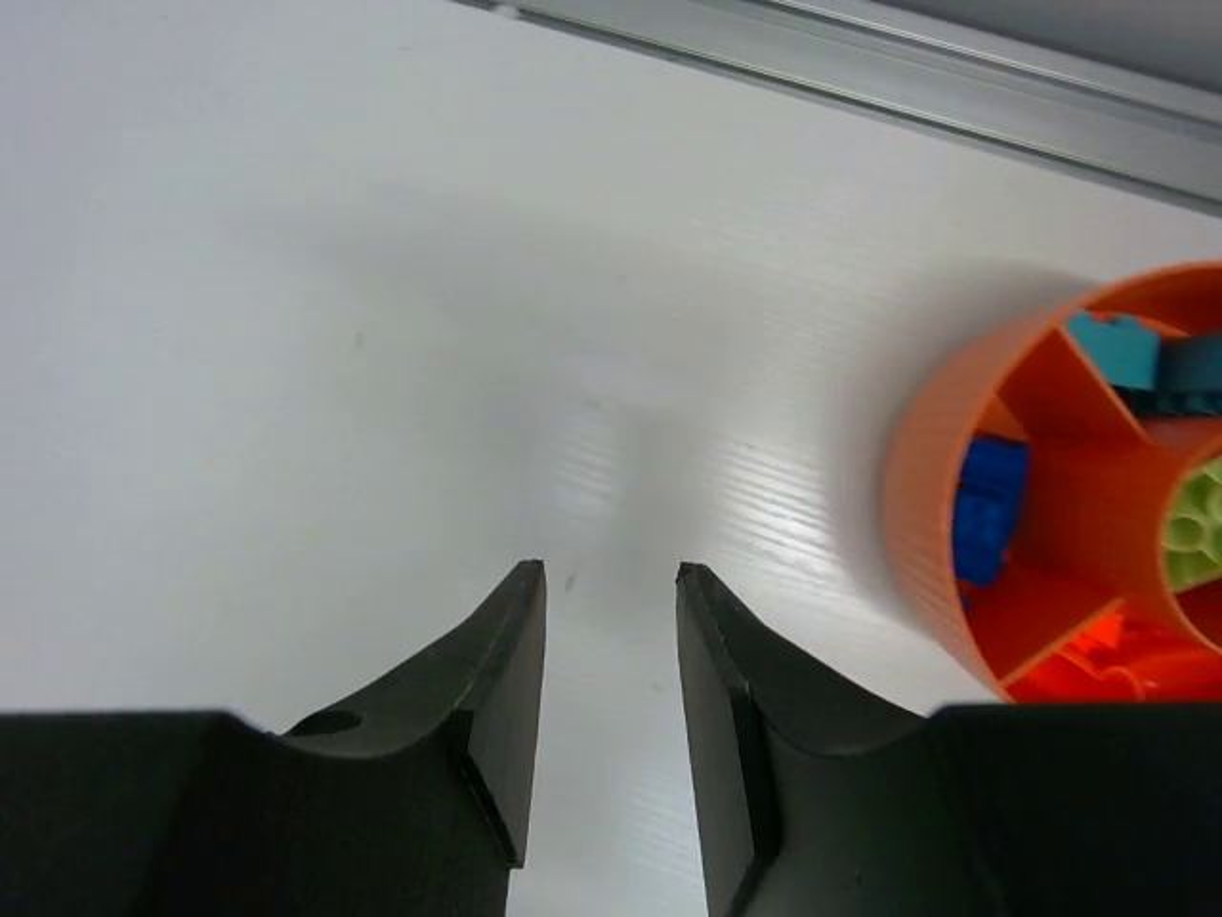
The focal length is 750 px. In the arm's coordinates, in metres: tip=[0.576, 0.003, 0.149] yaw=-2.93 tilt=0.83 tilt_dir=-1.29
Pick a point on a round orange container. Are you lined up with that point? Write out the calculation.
Round orange container: at (1070, 516)
Where the gripper would land, going straight down: (642, 509)
Error right in the picture: about 0.133 m
Error up in the picture: about 0.005 m
Picture right, in the arm's axes = (cos(yaw), sin(yaw)) = (cos(-2.93), sin(-2.93)) = (-0.978, -0.210)
Picture up, in the arm's axes = (-sin(yaw), cos(yaw)) = (0.210, -0.978)
Move = error right * picture right + error up * picture up = 0.133 * (-0.978, -0.210) + 0.005 * (0.210, -0.978) = (-0.129, -0.033) m
New position = tip + move = (0.576, 0.003) + (-0.129, -0.033) = (0.447, -0.030) m
Length of the move = sqrt((-0.129)^2 + (-0.033)^2) = 0.133 m
Lined up (within 0.02 m)? 0.133 >= 0.02, so no
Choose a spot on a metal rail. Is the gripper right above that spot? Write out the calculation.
Metal rail: at (898, 77)
Where the gripper would land, going straight down: (642, 509)
Error right in the picture: about 0.103 m
Error up in the picture: about 0.175 m
Picture right, in the arm's axes = (cos(yaw), sin(yaw)) = (cos(-2.93), sin(-2.93)) = (-0.978, -0.210)
Picture up, in the arm's axes = (-sin(yaw), cos(yaw)) = (0.210, -0.978)
Move = error right * picture right + error up * picture up = 0.103 * (-0.978, -0.210) + 0.175 * (0.210, -0.978) = (-0.064, -0.193) m
New position = tip + move = (0.576, 0.003) + (-0.064, -0.193) = (0.512, -0.190) m
Length of the move = sqrt((-0.064)^2 + (-0.193)^2) = 0.203 m
Lined up (within 0.02 m)? 0.203 >= 0.02, so no
